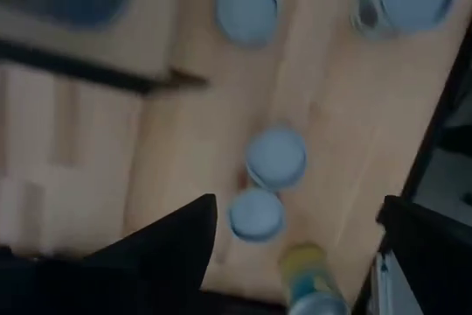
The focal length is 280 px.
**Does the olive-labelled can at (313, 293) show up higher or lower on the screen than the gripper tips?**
lower

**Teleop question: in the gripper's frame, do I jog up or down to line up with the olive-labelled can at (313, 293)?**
down

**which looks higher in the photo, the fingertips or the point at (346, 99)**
the point at (346, 99)

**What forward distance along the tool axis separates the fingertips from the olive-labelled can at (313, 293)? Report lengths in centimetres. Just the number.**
12.6

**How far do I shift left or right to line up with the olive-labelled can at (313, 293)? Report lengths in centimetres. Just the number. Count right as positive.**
2.4

